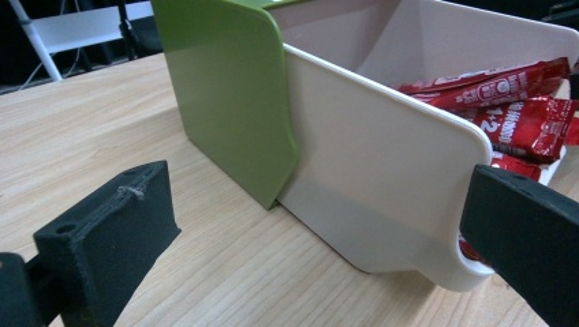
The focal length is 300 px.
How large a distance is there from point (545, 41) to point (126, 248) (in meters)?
0.222

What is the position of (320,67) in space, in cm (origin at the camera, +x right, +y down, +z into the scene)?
(1.2, -3.8, 11.5)

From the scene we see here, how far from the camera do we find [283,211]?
0.207m

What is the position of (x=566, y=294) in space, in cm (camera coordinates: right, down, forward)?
(5.4, 2.6, 5.8)

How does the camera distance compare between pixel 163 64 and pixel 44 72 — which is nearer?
pixel 163 64

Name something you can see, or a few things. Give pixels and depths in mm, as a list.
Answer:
- white side wall (381, 184): 112 mm

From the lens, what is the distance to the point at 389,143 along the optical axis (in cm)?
9.8

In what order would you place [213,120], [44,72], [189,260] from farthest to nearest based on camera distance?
[44,72] > [213,120] > [189,260]

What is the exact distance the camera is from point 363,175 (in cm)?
12.2

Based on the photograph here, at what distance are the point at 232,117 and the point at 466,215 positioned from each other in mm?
139

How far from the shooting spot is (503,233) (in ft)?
0.229

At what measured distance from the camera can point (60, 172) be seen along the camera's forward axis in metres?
0.241

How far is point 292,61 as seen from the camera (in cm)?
12.6

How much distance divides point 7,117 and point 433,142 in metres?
0.403

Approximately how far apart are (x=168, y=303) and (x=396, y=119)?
150 mm

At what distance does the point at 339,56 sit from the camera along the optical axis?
0.734 ft

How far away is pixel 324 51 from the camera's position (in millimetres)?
209

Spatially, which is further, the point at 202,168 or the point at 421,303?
the point at 202,168
